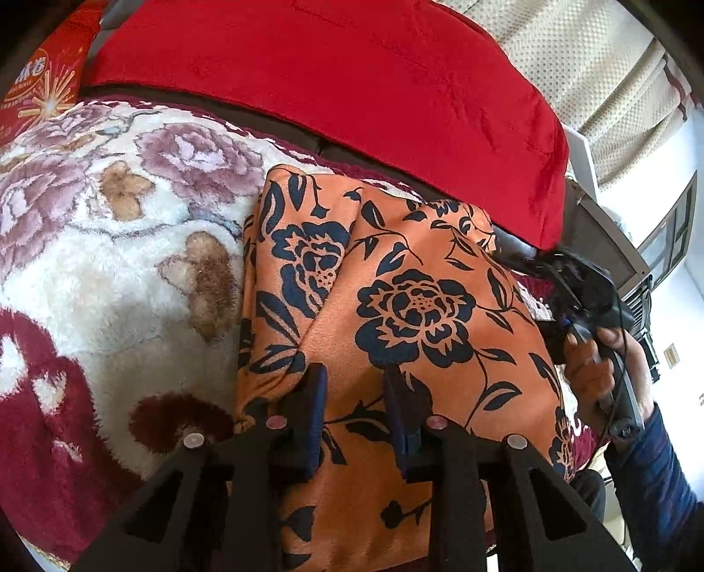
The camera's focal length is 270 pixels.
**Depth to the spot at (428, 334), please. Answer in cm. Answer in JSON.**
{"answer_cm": 13.5}

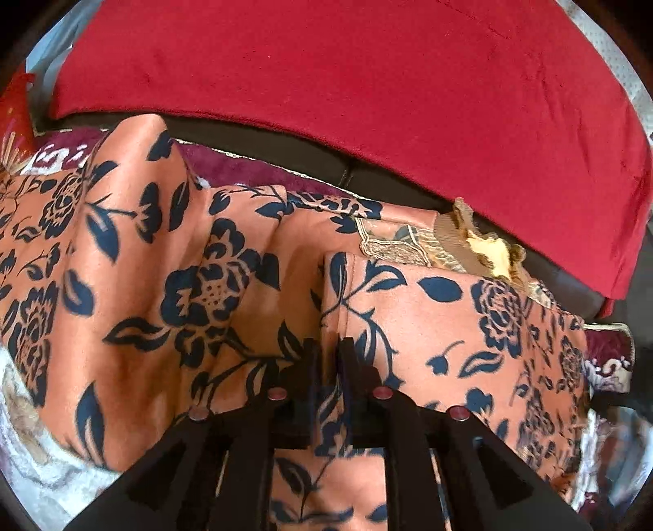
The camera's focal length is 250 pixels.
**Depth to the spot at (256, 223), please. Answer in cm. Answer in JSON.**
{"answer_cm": 13.3}

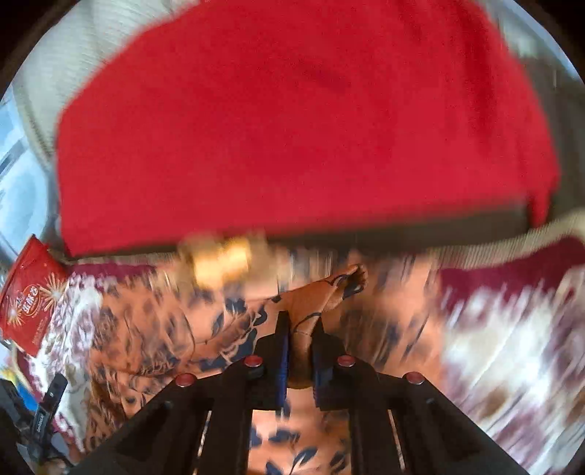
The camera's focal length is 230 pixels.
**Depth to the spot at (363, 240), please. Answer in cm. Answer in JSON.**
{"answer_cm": 27.5}

